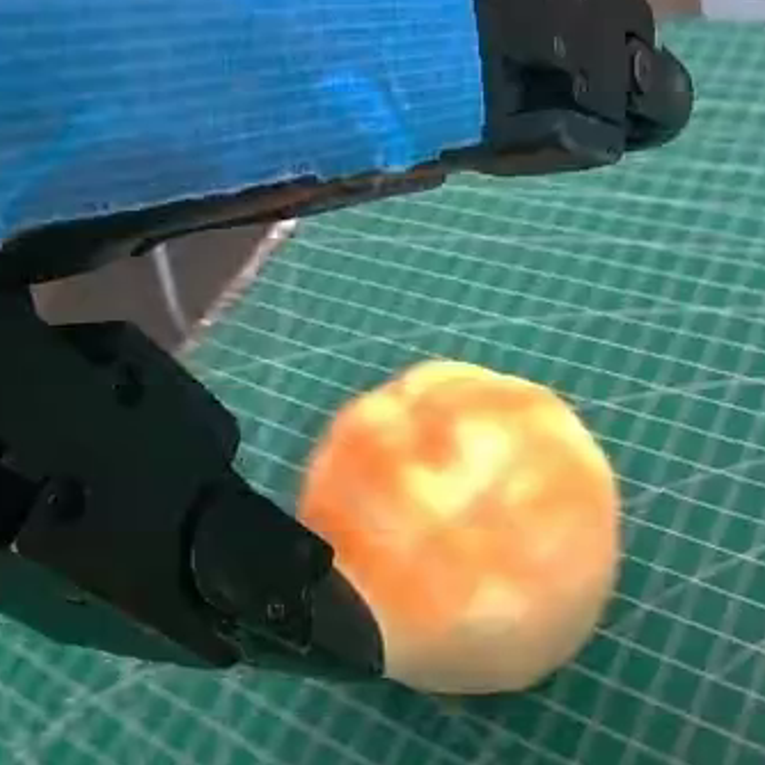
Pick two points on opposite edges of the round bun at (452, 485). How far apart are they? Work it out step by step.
Physical size ≈ 7.4 cm
Edge pixels: (395, 382), (553, 668)
Apparent size = √((553 - 395)² + (668 - 382)²) = 327 px
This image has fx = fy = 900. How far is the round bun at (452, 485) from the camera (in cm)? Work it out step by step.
Distance = focal length · physical size / apparent size = 900 · 7.4 / 327 = 20.4 cm
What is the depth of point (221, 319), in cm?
30.8
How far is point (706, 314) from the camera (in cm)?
25.6
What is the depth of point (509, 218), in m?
0.304
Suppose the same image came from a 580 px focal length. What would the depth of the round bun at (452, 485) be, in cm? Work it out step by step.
Distance = focal length · physical size / apparent size = 580 · 7.4 / 327 = 13.1 cm
